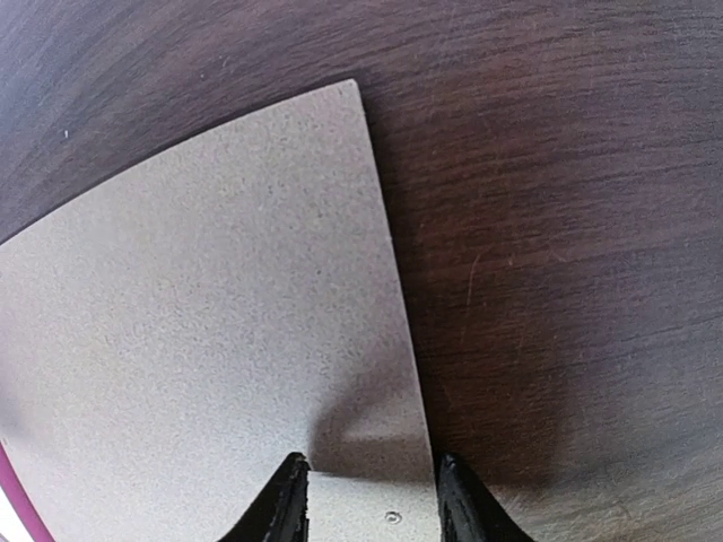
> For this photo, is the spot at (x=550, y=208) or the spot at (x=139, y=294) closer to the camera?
It's the spot at (x=550, y=208).
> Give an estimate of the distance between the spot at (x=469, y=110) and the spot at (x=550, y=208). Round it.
Around 1 in.
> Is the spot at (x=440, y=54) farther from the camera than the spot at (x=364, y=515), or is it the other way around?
The spot at (x=364, y=515), I'd say.
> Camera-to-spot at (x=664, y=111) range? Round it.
Somewhere near 3 in.
